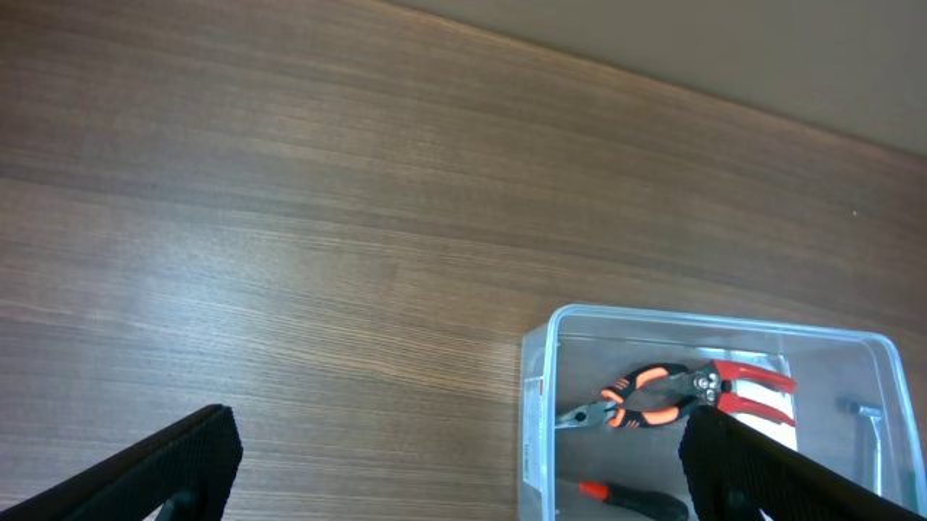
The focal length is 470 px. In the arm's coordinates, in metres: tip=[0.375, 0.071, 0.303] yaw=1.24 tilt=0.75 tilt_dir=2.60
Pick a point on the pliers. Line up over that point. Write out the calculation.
Pliers: pixel (703, 384)
Where the gripper would land: (393, 400)
Gap right in the image ≈ 0.283 m
Gap up in the image ≈ 0.016 m
Image right, in the arm's axes = (cos(yaw), sin(yaw)) = (cos(1.24), sin(1.24)) = (0.325, 0.946)
Image up, in the arm's axes = (-sin(yaw), cos(yaw)) = (-0.946, 0.325)
Move = gap right × image right + gap up × image up = 0.283 × (0.325, 0.946) + 0.016 × (-0.946, 0.325) = (0.077, 0.273) m
Goal = tip + move = (0.375, 0.071) + (0.077, 0.273) = (0.452, 0.344) m
Length of the move = √(0.077² + 0.273²) = 0.284 m
Lined up already (within 0.02 m)? 0.284 ≥ 0.02, so no
